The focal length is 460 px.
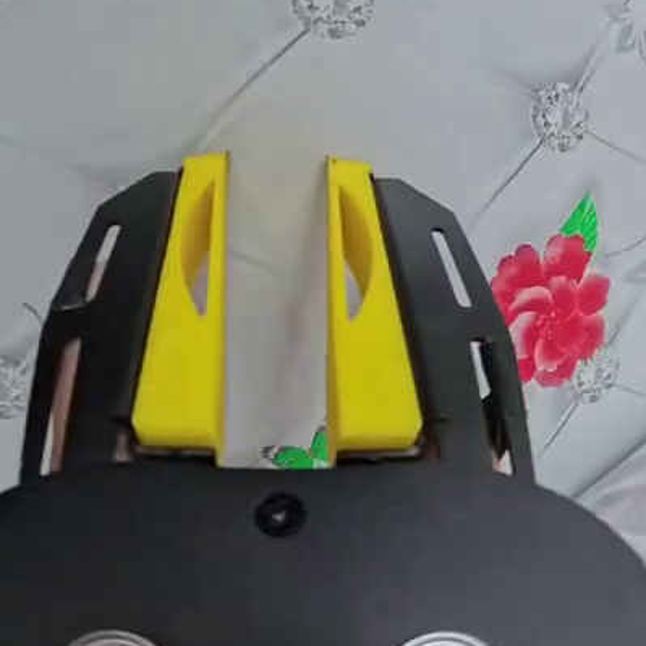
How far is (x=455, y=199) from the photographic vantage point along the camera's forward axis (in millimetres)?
213

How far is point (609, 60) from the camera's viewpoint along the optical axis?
0.201 metres

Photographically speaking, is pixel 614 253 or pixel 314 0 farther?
pixel 614 253

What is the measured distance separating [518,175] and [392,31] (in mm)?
98

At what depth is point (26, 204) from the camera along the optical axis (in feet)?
0.610

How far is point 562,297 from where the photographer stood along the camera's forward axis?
242 mm

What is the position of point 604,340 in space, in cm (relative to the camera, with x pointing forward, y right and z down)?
(25.8, 17.1, 2.2)

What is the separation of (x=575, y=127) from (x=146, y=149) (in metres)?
0.223

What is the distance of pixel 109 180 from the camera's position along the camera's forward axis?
0.613 ft

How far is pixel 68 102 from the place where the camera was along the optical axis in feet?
0.562

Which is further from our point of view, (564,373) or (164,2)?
(564,373)

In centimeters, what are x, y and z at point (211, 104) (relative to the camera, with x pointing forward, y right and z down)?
(18.1, -5.0, -9.5)

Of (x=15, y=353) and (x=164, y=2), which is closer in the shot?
(x=164, y=2)

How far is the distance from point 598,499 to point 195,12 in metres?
0.402

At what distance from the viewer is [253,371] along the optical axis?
8.96 inches

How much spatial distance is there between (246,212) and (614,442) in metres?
0.288

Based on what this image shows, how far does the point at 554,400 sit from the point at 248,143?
0.229 meters

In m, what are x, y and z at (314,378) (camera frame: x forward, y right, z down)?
(0.233, -0.004, 0.028)

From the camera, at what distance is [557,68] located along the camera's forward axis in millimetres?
198

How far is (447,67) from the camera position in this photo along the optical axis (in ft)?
0.622

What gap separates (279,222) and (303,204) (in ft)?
0.045
